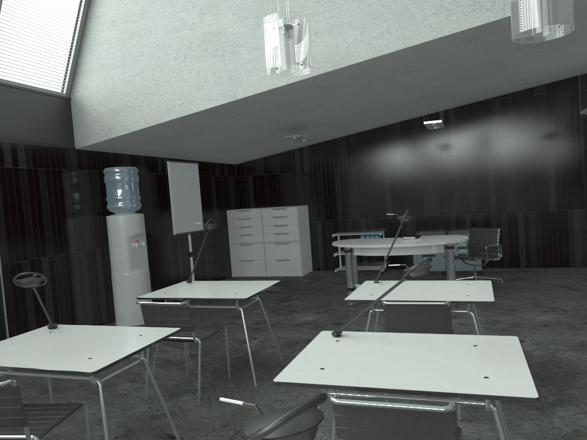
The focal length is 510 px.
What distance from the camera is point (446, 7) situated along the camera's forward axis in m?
4.25

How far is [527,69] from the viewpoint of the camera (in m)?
6.31

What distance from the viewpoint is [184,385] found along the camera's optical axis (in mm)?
3746

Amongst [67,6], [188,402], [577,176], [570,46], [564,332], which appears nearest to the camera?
[188,402]

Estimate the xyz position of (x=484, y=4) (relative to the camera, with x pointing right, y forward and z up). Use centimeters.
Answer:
(156, 416, 176)

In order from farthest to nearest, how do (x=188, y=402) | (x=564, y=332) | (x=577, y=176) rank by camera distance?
1. (x=577, y=176)
2. (x=564, y=332)
3. (x=188, y=402)

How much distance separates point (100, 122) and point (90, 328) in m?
3.11

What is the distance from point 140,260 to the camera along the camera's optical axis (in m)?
5.77

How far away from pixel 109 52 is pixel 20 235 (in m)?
2.07

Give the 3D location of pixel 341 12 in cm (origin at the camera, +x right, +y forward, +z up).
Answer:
(43, 454, 185)

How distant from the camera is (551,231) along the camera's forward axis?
770cm

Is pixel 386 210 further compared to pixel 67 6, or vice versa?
pixel 386 210

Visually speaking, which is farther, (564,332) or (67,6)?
(67,6)

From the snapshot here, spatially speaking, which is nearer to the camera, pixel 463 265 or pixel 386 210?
pixel 463 265

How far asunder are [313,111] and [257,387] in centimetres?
358

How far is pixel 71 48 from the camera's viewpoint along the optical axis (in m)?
5.36

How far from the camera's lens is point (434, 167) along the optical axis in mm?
8188

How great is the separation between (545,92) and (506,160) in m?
1.13

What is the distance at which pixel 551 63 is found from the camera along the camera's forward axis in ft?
20.6

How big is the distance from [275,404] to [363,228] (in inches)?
220

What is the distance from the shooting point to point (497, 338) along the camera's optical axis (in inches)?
88.2

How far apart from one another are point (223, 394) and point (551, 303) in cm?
386

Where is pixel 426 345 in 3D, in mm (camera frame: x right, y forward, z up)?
(577, 2199, -544)
